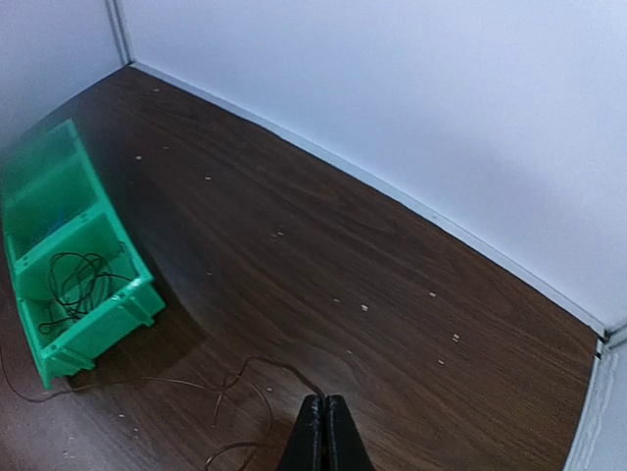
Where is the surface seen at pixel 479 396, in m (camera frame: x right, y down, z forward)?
(0.178, 0.180, 0.308)

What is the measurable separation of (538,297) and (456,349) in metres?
0.158

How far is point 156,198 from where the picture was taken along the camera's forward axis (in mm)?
429

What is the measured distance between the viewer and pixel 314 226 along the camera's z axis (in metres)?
0.423

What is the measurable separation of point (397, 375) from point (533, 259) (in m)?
0.255

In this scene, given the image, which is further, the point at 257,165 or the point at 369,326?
the point at 257,165

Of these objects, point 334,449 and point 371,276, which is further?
point 371,276

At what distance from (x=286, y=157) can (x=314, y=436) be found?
45.3cm

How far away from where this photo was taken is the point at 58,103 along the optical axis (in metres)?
0.597

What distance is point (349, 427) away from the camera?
7.3 centimetres

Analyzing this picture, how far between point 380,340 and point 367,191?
211mm

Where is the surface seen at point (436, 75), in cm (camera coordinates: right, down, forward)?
(13.3, -17.8, 32.9)

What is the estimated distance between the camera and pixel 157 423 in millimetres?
270

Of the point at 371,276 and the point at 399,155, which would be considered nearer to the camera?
the point at 371,276

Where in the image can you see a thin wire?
(245, 367)

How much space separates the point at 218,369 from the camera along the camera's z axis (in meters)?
0.312

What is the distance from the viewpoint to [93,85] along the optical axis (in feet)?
1.999

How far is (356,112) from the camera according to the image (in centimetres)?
43.5
